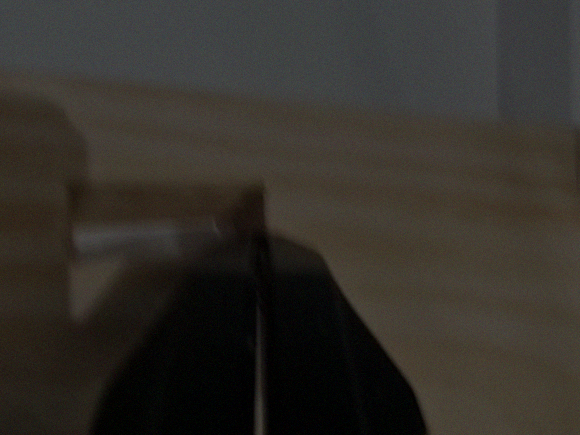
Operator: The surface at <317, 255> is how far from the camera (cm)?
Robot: 9.1 cm
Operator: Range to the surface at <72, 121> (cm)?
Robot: 9.5 cm
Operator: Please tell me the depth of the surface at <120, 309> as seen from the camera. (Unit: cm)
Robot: 9.2 cm
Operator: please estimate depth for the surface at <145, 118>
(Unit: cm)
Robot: 10.1 cm
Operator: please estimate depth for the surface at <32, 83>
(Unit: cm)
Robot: 9.3 cm
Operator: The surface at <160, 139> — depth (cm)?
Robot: 10.1 cm
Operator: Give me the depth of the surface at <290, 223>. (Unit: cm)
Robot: 10.7 cm
